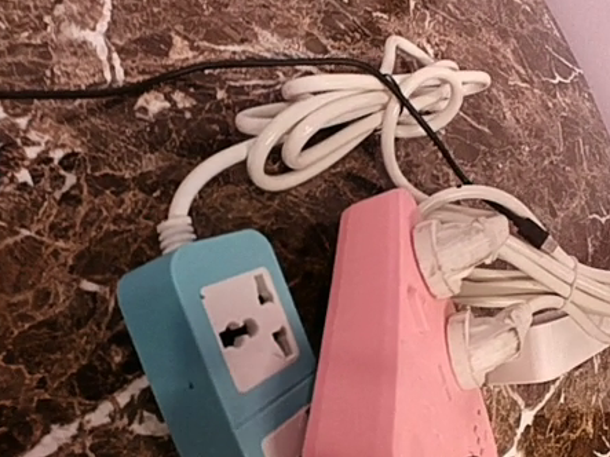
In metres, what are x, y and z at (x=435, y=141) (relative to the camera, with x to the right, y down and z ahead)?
(0.065, -0.043, 0.227)

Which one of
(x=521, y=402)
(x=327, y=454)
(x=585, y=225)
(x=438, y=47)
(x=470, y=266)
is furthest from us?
(x=585, y=225)

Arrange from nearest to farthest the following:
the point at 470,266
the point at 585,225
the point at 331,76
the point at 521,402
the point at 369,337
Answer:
the point at 369,337, the point at 470,266, the point at 331,76, the point at 521,402, the point at 585,225

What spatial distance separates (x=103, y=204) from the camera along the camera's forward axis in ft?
0.548

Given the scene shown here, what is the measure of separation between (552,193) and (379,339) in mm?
309

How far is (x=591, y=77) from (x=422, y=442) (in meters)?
0.672

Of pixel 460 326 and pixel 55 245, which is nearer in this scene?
pixel 55 245

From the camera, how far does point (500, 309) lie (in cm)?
22.6

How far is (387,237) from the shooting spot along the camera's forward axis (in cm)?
18.2

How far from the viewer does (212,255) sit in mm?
144

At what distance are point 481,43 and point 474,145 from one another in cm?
13.3

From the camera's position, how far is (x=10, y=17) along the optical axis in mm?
163

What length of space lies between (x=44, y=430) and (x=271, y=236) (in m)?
0.121

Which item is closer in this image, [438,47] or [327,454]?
[327,454]

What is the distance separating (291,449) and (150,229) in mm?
96

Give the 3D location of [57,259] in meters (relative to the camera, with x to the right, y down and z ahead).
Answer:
(-0.088, 0.011, 0.151)

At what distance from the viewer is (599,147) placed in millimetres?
504

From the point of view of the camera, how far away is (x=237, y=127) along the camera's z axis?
211mm

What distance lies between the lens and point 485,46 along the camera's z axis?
0.389 metres

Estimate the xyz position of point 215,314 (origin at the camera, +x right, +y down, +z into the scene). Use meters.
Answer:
(-0.026, 0.026, 0.137)

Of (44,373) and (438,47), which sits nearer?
(44,373)

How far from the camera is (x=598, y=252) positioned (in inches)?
16.17

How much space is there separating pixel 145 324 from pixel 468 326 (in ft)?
0.422
